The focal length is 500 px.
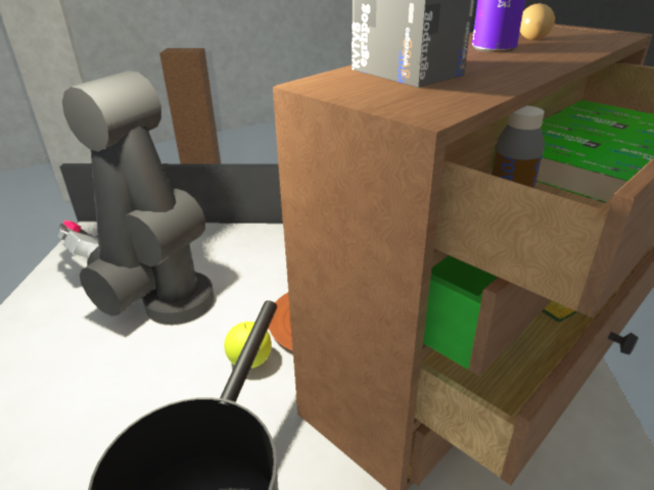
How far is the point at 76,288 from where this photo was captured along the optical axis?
101.9 cm

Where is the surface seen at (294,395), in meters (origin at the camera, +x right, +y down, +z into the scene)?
(-0.050, 0.233, 0.776)

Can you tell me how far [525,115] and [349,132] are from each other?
0.528 ft

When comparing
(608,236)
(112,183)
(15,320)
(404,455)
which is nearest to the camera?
(608,236)

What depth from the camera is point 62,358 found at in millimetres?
852

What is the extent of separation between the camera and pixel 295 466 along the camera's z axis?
675 mm

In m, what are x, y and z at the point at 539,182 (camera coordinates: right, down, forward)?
(0.235, -0.070, 0.558)

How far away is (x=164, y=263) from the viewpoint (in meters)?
0.876

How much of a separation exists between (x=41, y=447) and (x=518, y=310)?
664 millimetres

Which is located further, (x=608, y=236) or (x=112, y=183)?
(x=112, y=183)

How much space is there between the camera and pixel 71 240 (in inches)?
37.41

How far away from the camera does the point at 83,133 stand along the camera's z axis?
77.6 centimetres

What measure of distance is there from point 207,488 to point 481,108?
1.836 feet

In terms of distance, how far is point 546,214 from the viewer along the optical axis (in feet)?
1.195

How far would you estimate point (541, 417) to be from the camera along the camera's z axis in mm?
483

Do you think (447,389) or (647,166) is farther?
(447,389)

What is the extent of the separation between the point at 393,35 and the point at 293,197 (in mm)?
188

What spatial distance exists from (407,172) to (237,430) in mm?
421

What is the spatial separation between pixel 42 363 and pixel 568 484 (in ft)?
2.688

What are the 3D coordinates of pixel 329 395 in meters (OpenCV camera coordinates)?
(0.003, 0.196, 0.653)

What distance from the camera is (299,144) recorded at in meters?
0.493

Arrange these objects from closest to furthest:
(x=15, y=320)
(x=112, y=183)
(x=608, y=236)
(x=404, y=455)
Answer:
(x=608, y=236)
(x=404, y=455)
(x=112, y=183)
(x=15, y=320)

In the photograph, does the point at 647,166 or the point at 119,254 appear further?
the point at 119,254
